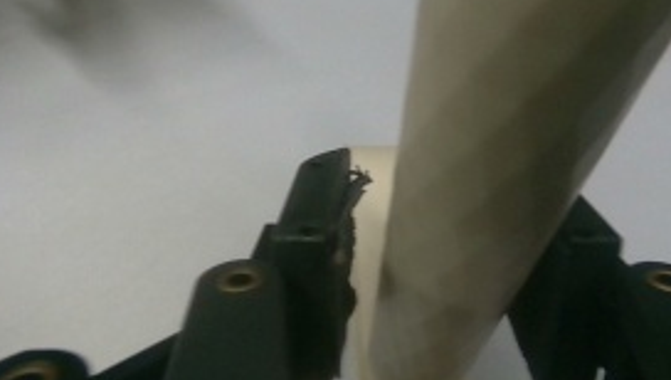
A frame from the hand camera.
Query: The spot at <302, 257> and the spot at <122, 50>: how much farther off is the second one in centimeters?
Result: 26.4 centimetres
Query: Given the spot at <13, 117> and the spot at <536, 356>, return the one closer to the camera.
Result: the spot at <536, 356>
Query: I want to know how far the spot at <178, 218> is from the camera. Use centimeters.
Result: 25.8 centimetres
